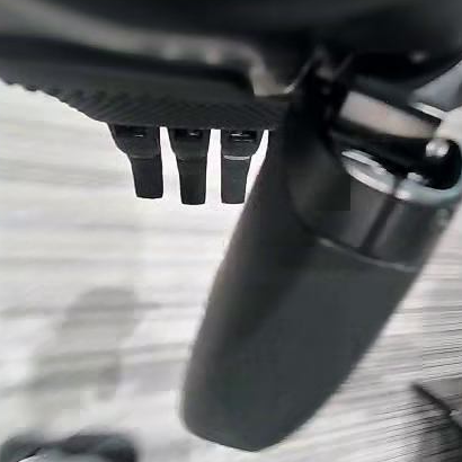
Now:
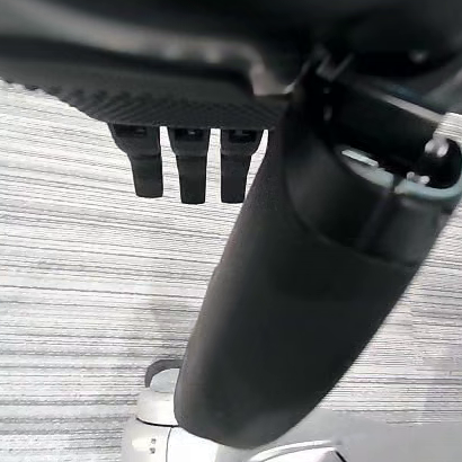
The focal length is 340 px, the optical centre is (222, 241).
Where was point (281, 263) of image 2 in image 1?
on the gripper
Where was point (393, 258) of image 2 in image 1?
on the gripper
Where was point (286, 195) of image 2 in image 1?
on the gripper
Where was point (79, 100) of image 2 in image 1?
on the gripper
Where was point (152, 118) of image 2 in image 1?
on the gripper
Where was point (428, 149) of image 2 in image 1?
on the gripper
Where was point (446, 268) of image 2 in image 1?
hidden
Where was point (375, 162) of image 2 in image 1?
on the gripper
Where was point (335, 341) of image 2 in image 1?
on the gripper
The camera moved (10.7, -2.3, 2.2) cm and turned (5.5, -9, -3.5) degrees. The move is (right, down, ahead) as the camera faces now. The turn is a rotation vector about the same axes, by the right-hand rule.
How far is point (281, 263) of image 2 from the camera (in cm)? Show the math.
In image 1: it moves with the camera, so can't triangulate
Depth ≈ 6.0 cm
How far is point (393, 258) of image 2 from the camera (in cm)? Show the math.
In image 1: it moves with the camera, so can't triangulate
Depth ≈ 5.5 cm
